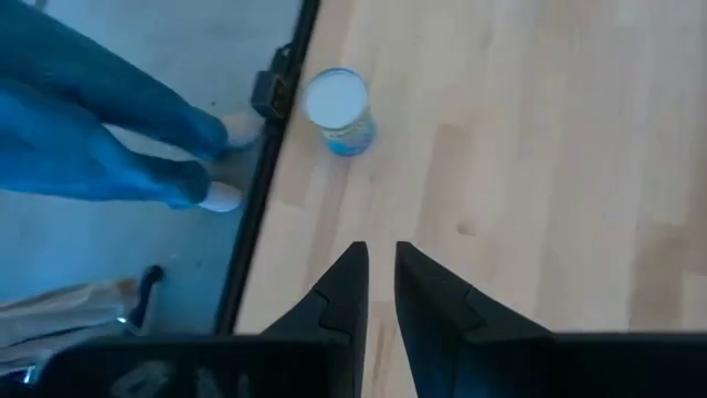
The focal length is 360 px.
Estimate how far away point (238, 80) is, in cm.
147.7
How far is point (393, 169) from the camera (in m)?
0.443
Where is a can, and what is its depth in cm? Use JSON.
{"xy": [337, 110], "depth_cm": 36.3}
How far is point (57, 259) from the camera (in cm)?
144.7
